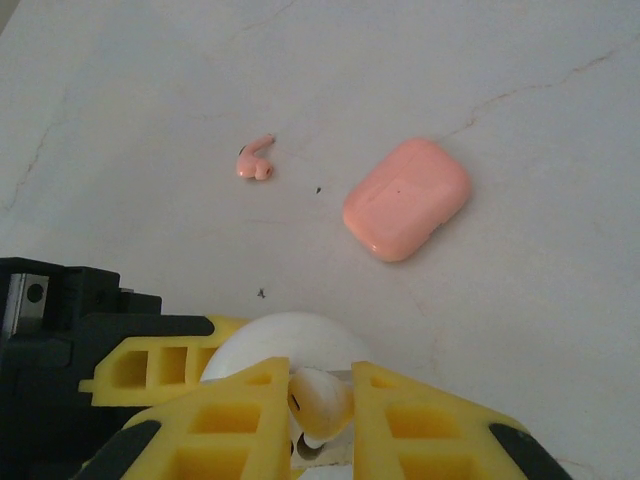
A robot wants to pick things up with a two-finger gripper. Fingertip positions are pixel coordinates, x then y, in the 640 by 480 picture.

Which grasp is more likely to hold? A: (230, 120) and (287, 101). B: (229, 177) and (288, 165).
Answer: B

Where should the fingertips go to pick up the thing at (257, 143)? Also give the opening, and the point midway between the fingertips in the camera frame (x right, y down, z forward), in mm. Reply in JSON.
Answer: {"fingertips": [[222, 157], [303, 169]], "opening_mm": 63, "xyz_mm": [-36, -48, 248]}

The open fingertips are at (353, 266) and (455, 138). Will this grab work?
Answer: Yes

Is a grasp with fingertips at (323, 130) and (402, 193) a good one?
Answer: No

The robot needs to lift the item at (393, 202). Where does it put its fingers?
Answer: [[365, 166], [455, 249]]

